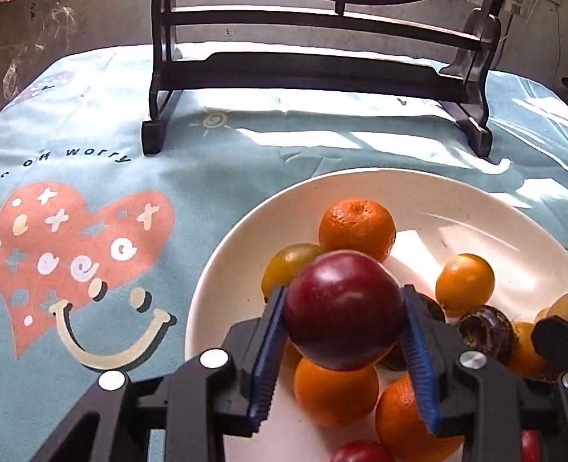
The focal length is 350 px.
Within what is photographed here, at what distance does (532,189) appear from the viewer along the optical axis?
0.287m

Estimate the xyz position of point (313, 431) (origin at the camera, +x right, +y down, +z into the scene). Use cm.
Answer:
(1.1, 9.8, 15.0)

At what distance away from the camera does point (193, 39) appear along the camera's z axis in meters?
0.845

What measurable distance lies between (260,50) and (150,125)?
0.132 metres

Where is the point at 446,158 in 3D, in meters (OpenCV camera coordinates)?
(0.159, -0.071, 0.315)

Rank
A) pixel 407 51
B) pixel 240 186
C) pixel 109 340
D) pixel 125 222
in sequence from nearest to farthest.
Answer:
pixel 109 340 → pixel 125 222 → pixel 240 186 → pixel 407 51

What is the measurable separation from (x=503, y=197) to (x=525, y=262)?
0.314ft

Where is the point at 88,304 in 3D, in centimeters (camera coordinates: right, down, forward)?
(-12.2, 4.6, 18.8)

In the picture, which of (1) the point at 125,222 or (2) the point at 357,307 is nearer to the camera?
(2) the point at 357,307

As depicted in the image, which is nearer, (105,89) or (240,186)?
(240,186)

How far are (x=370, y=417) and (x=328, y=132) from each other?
25.1 cm

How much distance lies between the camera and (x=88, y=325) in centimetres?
17.9

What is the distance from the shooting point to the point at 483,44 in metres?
0.298

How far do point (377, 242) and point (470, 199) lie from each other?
10.0 cm

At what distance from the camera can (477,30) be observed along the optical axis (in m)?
0.301

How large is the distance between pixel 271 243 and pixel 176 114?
21.0cm

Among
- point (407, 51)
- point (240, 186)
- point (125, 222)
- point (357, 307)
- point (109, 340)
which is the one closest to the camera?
point (357, 307)

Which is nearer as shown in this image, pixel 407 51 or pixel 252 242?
pixel 252 242

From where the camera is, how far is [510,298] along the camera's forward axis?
0.661 ft

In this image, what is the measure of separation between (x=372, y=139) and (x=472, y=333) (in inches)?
8.43

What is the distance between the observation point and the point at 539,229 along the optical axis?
21.0cm

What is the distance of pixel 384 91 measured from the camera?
350 millimetres

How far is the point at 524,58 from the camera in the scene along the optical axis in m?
0.849
